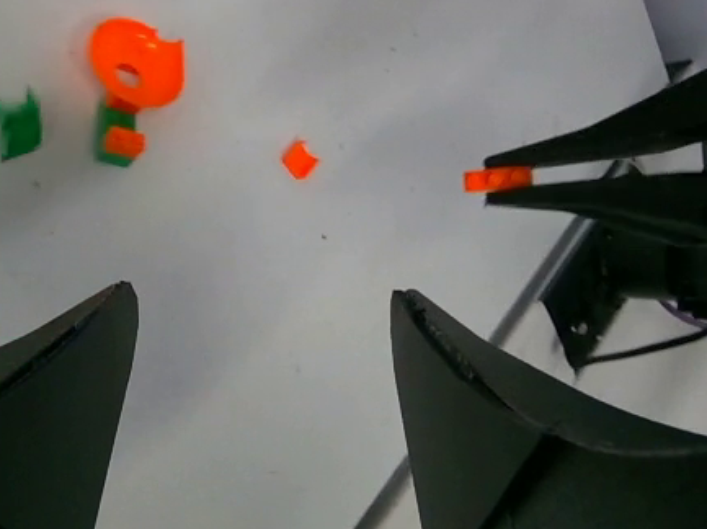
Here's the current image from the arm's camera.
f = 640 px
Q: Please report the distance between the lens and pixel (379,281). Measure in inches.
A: 16.5 in.
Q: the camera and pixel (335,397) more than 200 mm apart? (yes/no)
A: Yes.
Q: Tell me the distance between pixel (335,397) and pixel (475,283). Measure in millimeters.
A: 151 mm.
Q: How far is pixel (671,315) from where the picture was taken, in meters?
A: 0.705 m.
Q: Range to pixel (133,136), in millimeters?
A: 275 mm.
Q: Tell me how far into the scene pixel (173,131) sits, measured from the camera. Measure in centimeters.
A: 31.6 cm.
